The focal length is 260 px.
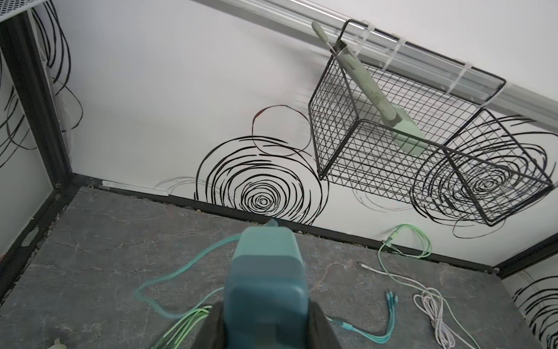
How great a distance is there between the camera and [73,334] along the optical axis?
371 millimetres

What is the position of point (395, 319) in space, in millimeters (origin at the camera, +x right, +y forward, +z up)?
(248, 578, -289)

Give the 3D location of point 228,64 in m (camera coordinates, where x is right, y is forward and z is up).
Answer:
(-0.084, 0.417, 0.170)

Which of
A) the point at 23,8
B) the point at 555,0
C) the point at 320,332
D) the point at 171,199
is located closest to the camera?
the point at 320,332

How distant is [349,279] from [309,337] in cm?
56.8

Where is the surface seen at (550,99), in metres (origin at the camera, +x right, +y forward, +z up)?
(0.428, 0.427, 0.112)

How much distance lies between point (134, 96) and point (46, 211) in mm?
288

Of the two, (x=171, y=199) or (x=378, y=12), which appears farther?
(x=171, y=199)

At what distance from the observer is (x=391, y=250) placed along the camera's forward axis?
718 millimetres

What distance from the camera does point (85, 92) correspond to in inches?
17.52

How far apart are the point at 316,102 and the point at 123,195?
1.414ft

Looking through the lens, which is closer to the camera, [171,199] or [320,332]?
[320,332]

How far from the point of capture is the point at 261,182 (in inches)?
23.51

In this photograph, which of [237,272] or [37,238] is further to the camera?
[37,238]

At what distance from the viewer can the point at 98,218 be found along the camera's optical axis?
48.4cm

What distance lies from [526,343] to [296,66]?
82.1 cm

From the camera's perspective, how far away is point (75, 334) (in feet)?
1.218

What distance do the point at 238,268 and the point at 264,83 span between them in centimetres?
39.8

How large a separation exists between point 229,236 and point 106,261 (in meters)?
0.226

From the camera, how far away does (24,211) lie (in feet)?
1.498

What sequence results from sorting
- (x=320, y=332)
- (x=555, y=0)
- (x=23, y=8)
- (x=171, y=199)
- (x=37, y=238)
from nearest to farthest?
(x=320, y=332), (x=23, y=8), (x=555, y=0), (x=37, y=238), (x=171, y=199)

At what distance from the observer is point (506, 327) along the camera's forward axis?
67.5 centimetres

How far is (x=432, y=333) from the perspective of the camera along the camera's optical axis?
23.18 inches
